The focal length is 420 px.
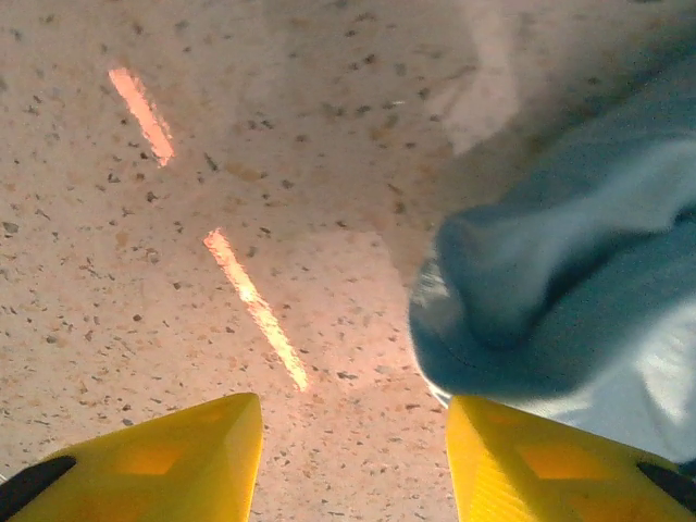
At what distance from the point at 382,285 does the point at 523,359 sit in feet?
0.130

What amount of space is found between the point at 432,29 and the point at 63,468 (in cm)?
10.0

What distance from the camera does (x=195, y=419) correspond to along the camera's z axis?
77 millimetres

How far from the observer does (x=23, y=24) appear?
0.084 meters

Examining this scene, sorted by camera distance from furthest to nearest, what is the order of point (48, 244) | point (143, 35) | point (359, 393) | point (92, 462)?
1. point (359, 393)
2. point (48, 244)
3. point (143, 35)
4. point (92, 462)

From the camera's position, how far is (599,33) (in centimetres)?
8.7

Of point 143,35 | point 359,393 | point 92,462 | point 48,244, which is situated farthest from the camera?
point 359,393

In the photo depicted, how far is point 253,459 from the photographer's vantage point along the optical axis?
0.088 metres

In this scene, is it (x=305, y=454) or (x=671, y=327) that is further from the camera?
(x=305, y=454)

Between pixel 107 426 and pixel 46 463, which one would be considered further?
pixel 107 426

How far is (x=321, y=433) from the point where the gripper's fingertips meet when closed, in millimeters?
60

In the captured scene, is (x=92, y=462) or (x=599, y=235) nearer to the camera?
(x=92, y=462)

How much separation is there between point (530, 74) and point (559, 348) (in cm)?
6.1

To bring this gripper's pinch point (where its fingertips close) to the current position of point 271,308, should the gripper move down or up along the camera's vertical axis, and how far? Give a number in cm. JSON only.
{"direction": "up", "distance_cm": 2.1}

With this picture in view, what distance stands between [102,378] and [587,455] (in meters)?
0.133

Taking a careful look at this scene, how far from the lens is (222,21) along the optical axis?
0.276 feet

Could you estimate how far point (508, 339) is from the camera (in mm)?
102

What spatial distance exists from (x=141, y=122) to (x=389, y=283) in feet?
0.236

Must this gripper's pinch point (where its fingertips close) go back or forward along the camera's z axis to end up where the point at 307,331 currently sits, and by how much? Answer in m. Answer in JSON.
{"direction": "forward", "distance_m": 0.031}

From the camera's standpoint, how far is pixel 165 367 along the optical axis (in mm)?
130

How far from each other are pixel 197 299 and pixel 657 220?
0.113 metres

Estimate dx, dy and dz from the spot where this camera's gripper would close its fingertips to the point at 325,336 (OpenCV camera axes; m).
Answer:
(-0.008, -0.012, 0.032)

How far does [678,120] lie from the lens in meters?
0.080

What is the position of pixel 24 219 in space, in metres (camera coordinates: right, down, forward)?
(-0.081, -0.010, 0.105)

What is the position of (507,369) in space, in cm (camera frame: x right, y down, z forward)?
(3.7, 2.6, 9.9)

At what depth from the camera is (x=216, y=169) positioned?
0.099 m

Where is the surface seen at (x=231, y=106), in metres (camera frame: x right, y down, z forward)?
(-0.026, -0.034, 0.092)
